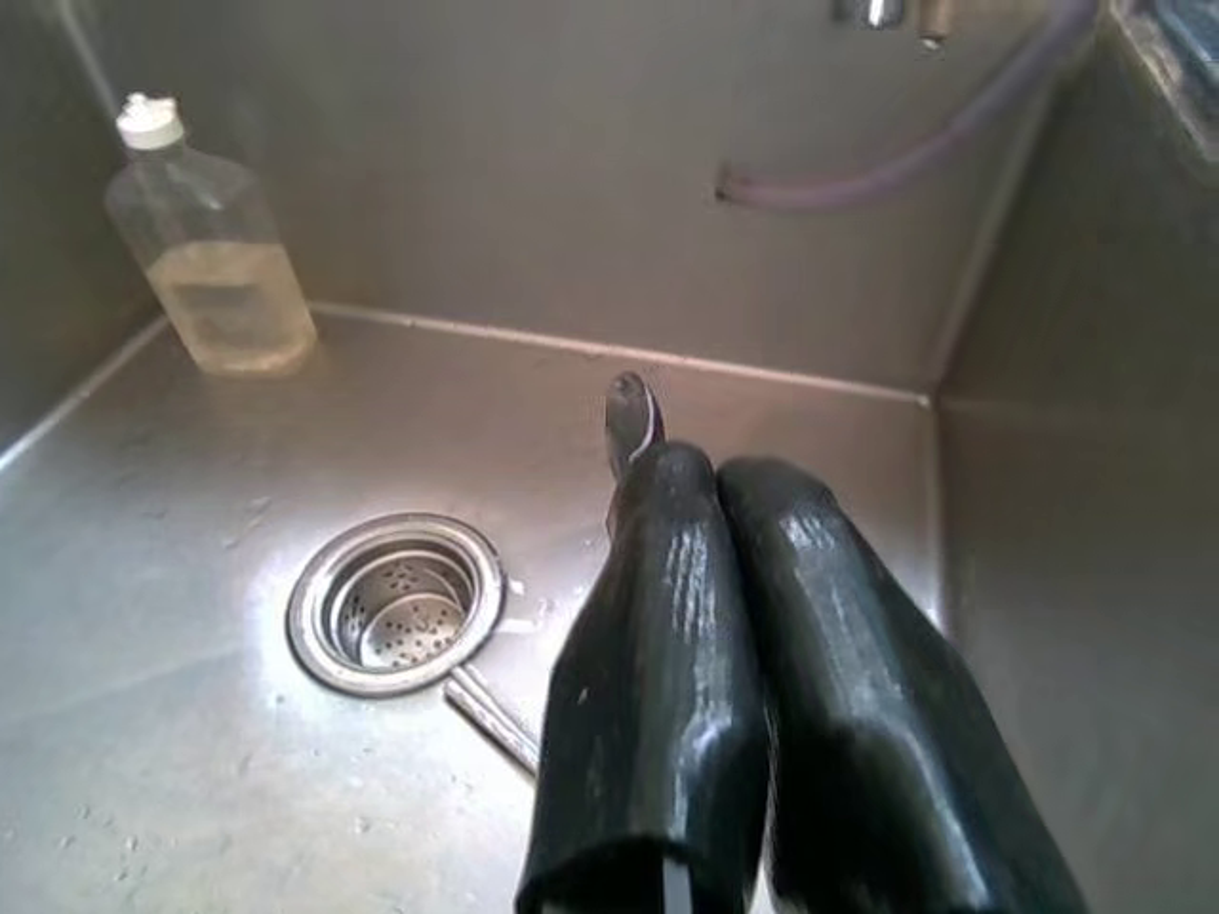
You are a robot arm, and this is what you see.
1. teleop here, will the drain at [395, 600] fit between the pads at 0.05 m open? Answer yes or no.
no
